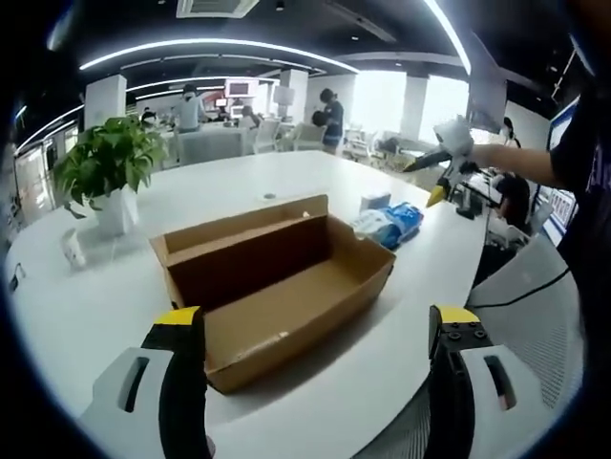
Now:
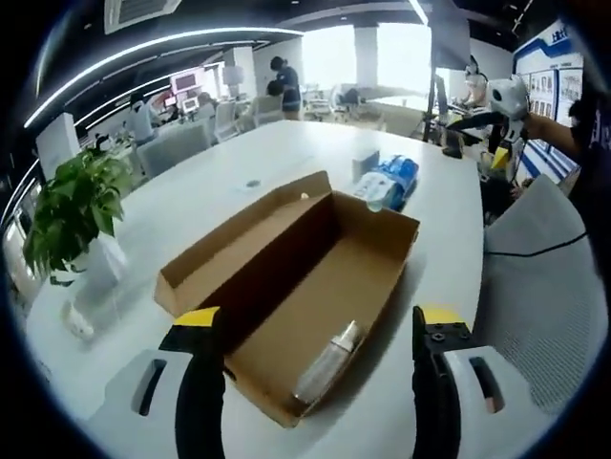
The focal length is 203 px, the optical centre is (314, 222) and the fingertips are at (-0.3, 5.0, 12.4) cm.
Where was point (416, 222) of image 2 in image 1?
[393, 256]
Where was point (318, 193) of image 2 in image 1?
[316, 213]
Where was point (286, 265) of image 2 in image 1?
[268, 262]
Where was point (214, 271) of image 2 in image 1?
[207, 250]
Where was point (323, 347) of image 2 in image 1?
[269, 337]
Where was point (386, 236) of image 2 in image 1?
[364, 264]
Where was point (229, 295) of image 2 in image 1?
[208, 269]
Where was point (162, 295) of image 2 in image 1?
[158, 252]
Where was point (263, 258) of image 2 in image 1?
[249, 249]
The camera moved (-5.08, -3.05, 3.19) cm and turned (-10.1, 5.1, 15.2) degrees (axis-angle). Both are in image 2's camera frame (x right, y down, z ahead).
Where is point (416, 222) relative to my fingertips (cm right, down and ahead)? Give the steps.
Same point in image 1: (393, 256)
Lens distortion: too large to triangulate
Estimated depth ≈ 25.9 cm
Right of the camera ≈ 14.4 cm
Down from the camera ≈ 0.0 cm
Offset = (right, down, depth) - fingertips = (14.4, 0.0, 25.9) - (-0.3, 5.0, 12.4) = (14.7, -5.0, 13.5) cm
Between the fingers? no
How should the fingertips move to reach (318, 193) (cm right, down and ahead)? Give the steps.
Same point in image 1: (316, 213)
Lens distortion: small
With the camera's turn undone = (316, 213) rotated by (10.1, -5.1, -15.2) degrees = (291, 179)
Shift in x = 291 - 318 = -27 px
Pixels from centre = 291 - 314 = -23 px
Depth = (focal length · move right - pixels from centre · move ahead) / shift = (203 · (-5.08) - (-23) · 3.19) / (-27) = (-1031.24 - (-73.37)) / (-27) = -957.87 / (-27) = 35.5 cm
Right of the camera = (x - centre x) · depth / focal length = (318 - 314) · 35.5 / 203 = 0.7 cm
Down from the camera = (y - centre y) · depth / focal length = (193 - 222) · 35.5 / 203 = -5.1 cm
Offset = (right, down, depth) - fingertips = (0.7, -5.1, 35.5) - (-0.3, 5.0, 12.4) = (1.0, -10.1, 23.1) cm
Between the fingers? no
